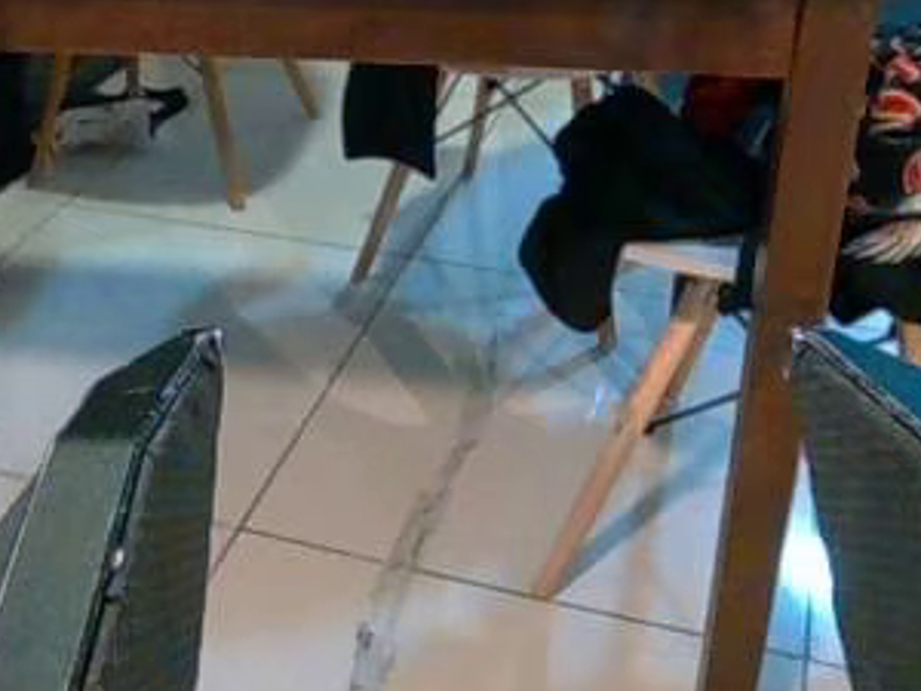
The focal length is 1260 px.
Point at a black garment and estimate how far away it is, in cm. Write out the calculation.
Location: (640, 179)
Endpoints: (522, 262), (703, 146)
Size in the image = sqrt((703 - 522)^2 + (262 - 146)^2) = 215 px
Actual size ≈ 17.3 cm
Distance = focal length * actual size / size in the image = 1260 * 17.3 / 215 = 101.4 cm
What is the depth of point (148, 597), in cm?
8.2
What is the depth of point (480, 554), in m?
1.233
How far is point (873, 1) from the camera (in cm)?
65.3
